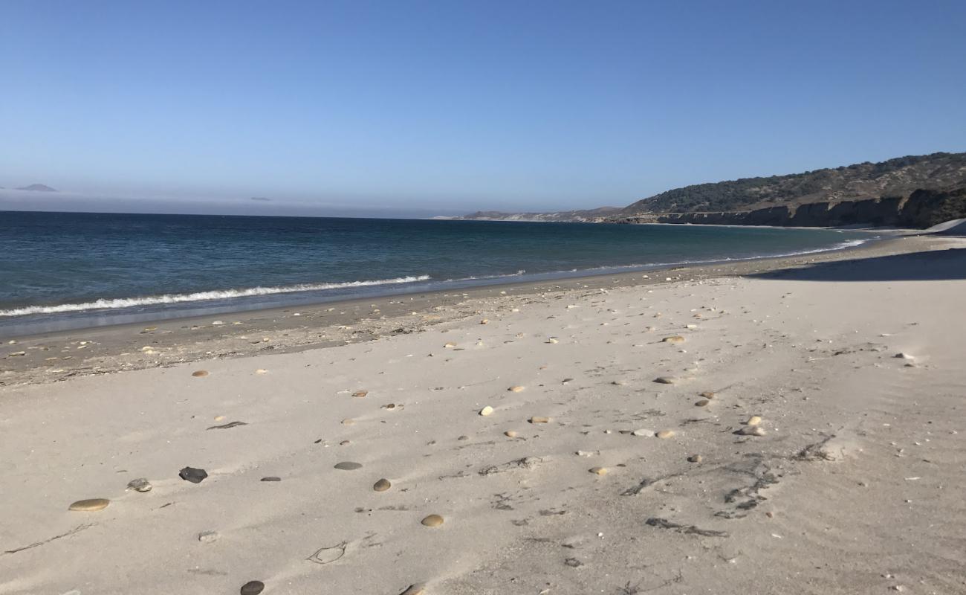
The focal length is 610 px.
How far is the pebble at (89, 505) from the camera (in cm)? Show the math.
Opposite edges: (69, 506), (109, 503)
True size ≈ 23.1 cm
Apparent size = √((109 − 69)² + (506 − 503)²) = 40 px
Distance from the camera = focal length × true size / apparent size = 610 × 23.1 / 40 = 352.3 cm
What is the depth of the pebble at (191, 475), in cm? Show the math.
Opposite edges: (178, 472), (207, 477)
True size ≈ 18.9 cm
Apparent size = √((207 − 178)² + (477 − 472)²) = 29 px
Distance from the camera = focal length × true size / apparent size = 610 × 18.9 / 29 = 397.6 cm
